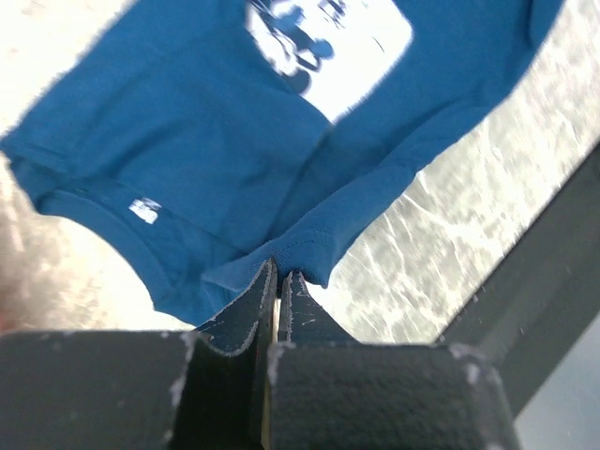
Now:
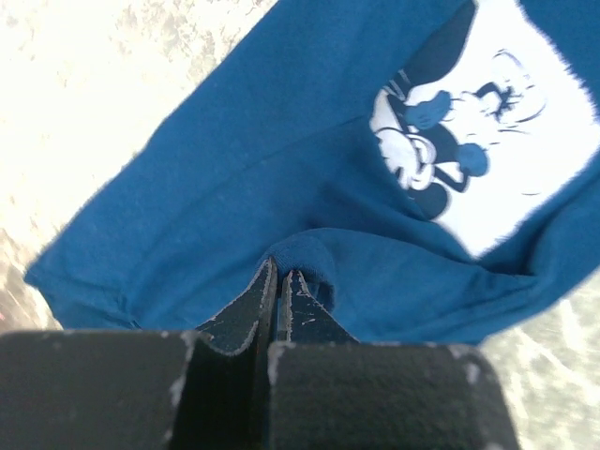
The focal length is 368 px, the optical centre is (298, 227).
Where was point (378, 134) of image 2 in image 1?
[252, 34]
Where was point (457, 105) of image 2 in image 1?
[306, 14]
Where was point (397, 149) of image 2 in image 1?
[268, 45]
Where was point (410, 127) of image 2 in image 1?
[275, 30]
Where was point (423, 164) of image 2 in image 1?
[288, 55]
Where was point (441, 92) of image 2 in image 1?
[293, 5]
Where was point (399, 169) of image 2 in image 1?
[272, 59]
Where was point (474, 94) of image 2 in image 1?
[318, 5]
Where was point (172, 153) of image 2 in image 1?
[107, 52]
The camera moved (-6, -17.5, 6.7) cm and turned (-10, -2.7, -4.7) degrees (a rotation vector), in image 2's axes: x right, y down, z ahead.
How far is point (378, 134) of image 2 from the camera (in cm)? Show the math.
Match in image 1: (252, 34)
Lens distortion: small
Corrected for the turn = (252, 34) rotated by (10, 2.7, 4.7) degrees = (286, -59)
Parallax in y = -59 - 134 = -193 px
Pixels from centre = -59 - 227 = -286 px
Depth = (focal length × move down - pixels from centre × move ahead) / parallax = (368 × (-17.5) - (-286) × 6.7) / (-193) = (-6440 - (-1916.2)) / (-193) = -4523.8 / (-193) = 23.4 cm
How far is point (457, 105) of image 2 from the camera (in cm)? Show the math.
Match in image 1: (306, 14)
Lens distortion: small
Corrected for the turn = (306, 14) rotated by (10, 2.7, 4.7) degrees = (348, -81)
Parallax in y = -81 - 105 = -186 px
Pixels from centre = -81 - 227 = -308 px
Depth = (focal length × move down - pixels from centre × move ahead) / parallax = (368 × (-17.5) - (-308) × 6.7) / (-186) = (-6440 - (-2063.6)) / (-186) = -4376.4 / (-186) = 23.5 cm
